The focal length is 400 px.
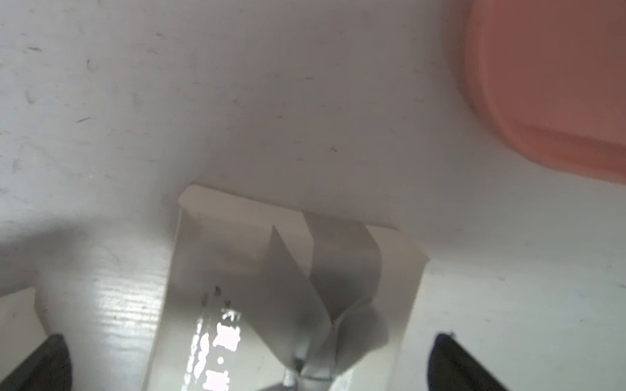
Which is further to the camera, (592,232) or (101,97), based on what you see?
(592,232)

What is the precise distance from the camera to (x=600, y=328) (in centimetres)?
17.0

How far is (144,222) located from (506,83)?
0.122 m

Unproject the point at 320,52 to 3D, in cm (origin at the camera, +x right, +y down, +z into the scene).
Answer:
(0.2, -4.2, 12.2)

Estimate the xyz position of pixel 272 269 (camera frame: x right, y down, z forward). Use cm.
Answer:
(-1.2, 1.8, 11.3)

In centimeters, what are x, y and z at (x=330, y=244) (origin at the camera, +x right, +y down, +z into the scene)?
(0.4, 1.2, 12.0)

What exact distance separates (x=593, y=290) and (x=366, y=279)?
9.4 cm

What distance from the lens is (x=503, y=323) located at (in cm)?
16.2

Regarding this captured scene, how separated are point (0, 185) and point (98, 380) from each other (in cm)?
6.9

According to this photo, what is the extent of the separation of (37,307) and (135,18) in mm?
92

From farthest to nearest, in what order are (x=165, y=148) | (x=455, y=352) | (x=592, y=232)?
(x=592, y=232), (x=165, y=148), (x=455, y=352)

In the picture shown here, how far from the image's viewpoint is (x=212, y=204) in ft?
0.382

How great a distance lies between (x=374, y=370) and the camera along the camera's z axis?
0.132 meters

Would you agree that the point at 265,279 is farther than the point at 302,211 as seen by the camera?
No

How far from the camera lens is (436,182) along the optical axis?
14.2cm

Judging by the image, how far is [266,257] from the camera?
11.3 cm

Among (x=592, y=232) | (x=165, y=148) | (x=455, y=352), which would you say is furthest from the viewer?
(x=592, y=232)

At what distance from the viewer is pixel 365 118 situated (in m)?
0.131

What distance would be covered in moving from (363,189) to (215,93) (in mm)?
57

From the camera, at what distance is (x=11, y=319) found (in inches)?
4.30

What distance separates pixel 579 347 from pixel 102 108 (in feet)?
0.598

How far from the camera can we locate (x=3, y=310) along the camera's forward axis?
111mm
